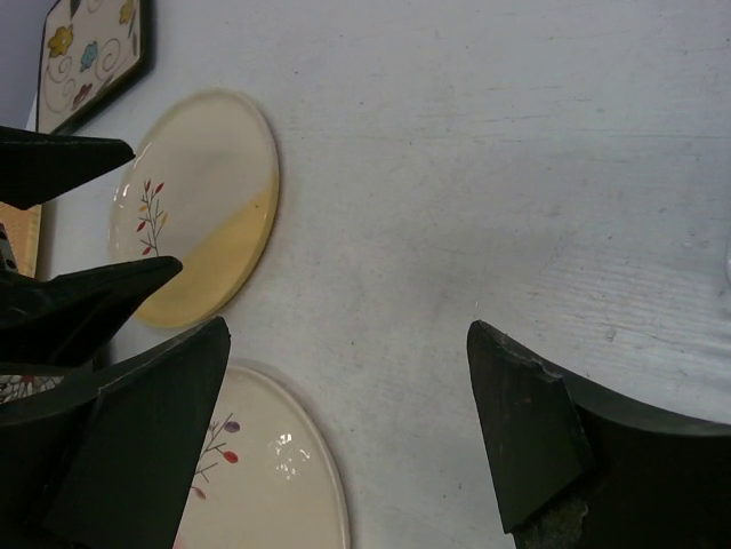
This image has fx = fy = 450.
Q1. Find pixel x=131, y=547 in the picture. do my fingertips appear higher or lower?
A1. higher

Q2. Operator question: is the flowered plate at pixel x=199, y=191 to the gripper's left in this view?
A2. yep

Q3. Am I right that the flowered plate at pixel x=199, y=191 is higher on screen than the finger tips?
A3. yep

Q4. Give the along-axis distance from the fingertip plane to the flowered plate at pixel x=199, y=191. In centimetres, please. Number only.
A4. 22.3

